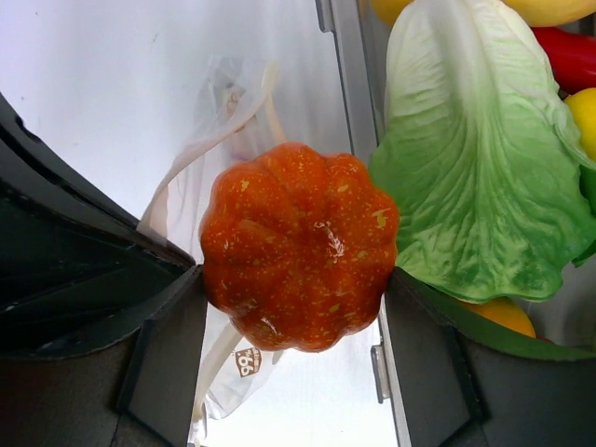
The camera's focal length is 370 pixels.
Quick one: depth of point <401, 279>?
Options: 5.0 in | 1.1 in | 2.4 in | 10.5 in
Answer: 5.0 in
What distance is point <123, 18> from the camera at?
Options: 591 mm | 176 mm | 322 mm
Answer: 322 mm
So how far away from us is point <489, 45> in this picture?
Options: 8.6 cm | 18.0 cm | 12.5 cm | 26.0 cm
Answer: 18.0 cm
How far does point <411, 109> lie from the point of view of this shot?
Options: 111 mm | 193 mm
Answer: 193 mm
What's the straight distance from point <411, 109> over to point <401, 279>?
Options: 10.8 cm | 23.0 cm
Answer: 10.8 cm
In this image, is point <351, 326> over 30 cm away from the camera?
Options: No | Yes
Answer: No
